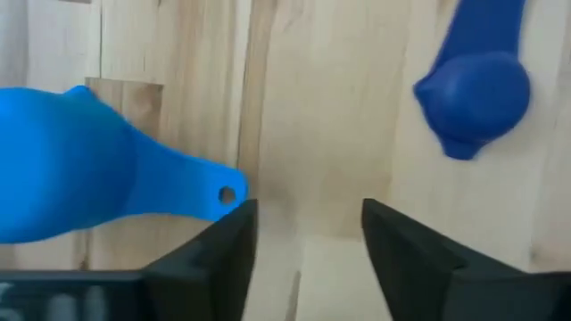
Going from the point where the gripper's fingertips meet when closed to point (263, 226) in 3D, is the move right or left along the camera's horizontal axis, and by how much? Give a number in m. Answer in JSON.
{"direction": "left", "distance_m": 0.023}

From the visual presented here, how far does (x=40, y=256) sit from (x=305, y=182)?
155mm

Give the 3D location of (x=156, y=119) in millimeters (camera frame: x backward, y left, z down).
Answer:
(-159, 72, -24)

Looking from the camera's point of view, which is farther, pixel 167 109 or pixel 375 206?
pixel 167 109

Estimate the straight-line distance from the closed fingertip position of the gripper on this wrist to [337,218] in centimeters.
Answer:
5.8

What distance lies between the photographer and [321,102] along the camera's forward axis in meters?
0.160

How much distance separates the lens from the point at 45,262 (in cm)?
16.2

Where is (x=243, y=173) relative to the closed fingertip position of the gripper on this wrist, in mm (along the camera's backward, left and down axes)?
(-49, 34, -13)

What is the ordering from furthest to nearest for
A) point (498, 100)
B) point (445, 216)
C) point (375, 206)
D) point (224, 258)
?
point (445, 216) > point (498, 100) > point (375, 206) > point (224, 258)

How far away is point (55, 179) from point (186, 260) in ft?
0.263

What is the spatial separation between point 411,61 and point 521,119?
71mm

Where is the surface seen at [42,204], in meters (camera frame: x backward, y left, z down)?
(-0.106, 0.090, 0.015)

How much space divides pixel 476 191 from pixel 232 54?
15.8 centimetres

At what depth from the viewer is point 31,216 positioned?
10.6 centimetres

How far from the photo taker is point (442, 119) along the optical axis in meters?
0.150

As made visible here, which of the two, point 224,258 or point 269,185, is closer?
point 224,258

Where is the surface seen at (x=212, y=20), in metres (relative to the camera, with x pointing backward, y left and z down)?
(-0.158, 0.041, -0.078)

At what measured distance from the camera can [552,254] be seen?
166mm

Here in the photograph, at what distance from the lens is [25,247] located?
161 mm

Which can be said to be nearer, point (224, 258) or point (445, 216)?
point (224, 258)

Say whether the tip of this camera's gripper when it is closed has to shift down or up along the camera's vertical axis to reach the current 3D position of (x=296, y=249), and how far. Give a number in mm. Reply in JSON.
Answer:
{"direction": "down", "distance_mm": 30}

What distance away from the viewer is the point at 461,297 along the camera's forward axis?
0.056m

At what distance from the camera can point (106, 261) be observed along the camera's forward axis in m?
0.162

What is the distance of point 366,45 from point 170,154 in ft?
0.394

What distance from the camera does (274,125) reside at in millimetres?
160

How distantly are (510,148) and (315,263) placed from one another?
0.424 feet

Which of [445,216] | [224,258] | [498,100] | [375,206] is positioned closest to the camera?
[224,258]
